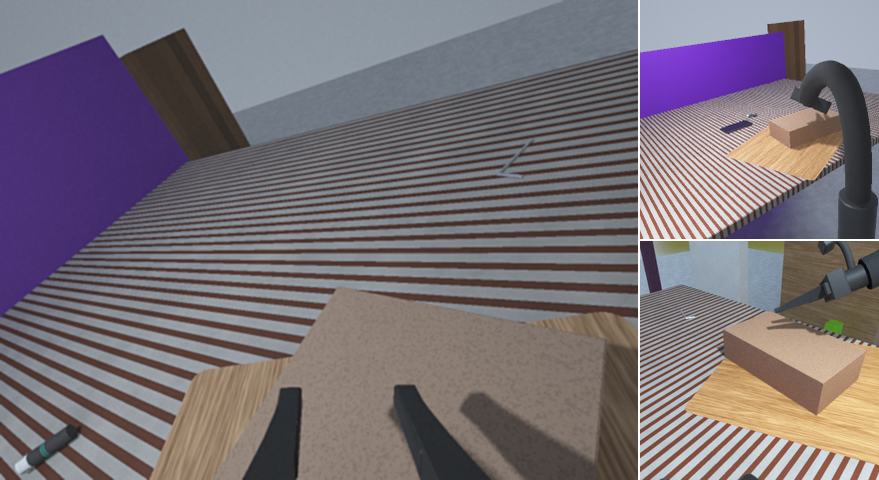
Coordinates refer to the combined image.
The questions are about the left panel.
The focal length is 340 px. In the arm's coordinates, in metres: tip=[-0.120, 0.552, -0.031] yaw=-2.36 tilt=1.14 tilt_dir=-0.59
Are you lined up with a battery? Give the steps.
Battery: pixel (45, 449)
Spot straight below the gripper: (383, 445)
Gap right in the image ≈ -0.326 m
Gap up in the image ≈ 0.079 m
Image right, in the arm's axes = (cos(yaw), sin(yaw)) = (cos(-2.36), sin(-2.36)) = (-0.710, -0.704)
Image up, in the arm's axes = (-sin(yaw), cos(yaw)) = (0.704, -0.710)
Move = gap right · image right + gap up · image up = -0.326 · (-0.710, -0.704) + 0.079 · (0.704, -0.710) = (0.287, 0.173) m
Goal = tip + move = (-0.120, 0.552) + (0.287, 0.173) = (0.167, 0.725) m
Length of the move = √(0.287² + 0.173²) = 0.335 m
Lined up (within 0.02 m)? 0.335 ≥ 0.02, so no
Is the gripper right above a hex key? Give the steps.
Hex key: pixel (512, 160)
Spot straight below the gripper: (383, 445)
Gap right in the image ≈ 0.175 m
Gap up in the image ≈ 0.284 m
Image right, in the arm's axes = (cos(yaw), sin(yaw)) = (cos(-2.36), sin(-2.36)) = (-0.710, -0.704)
Image up, in the arm's axes = (-sin(yaw), cos(yaw)) = (0.704, -0.710)
Move = gap right · image right + gap up · image up = 0.175 · (-0.710, -0.704) + 0.284 · (0.704, -0.710) = (0.076, -0.325) m
Goal = tip + move = (-0.120, 0.552) + (0.076, -0.325) = (-0.044, 0.227) m
Length of the move = √(0.076² + (-0.325)²) = 0.334 m
Lined up (within 0.02 m)? 0.334 ≥ 0.02, so no
